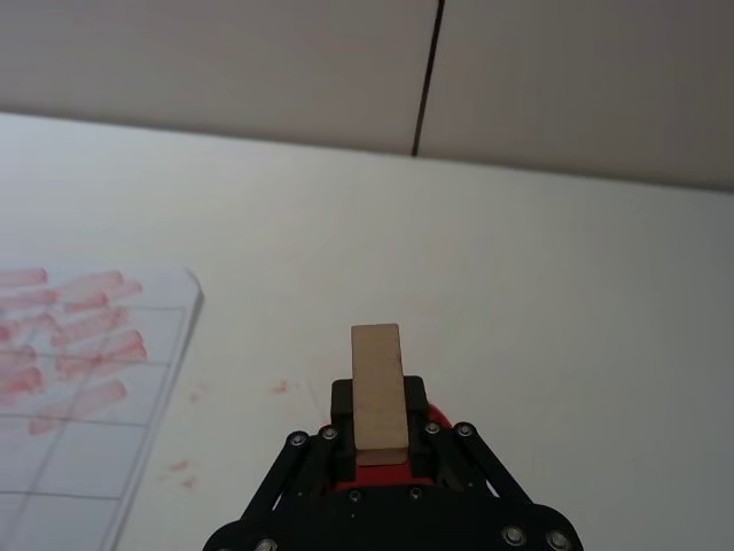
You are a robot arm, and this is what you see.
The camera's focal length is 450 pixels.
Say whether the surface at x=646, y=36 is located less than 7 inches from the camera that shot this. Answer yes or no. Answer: No.
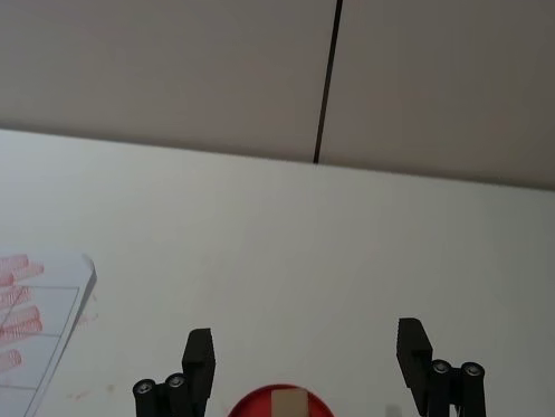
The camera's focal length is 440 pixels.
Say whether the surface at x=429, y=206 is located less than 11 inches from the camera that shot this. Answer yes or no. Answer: No.
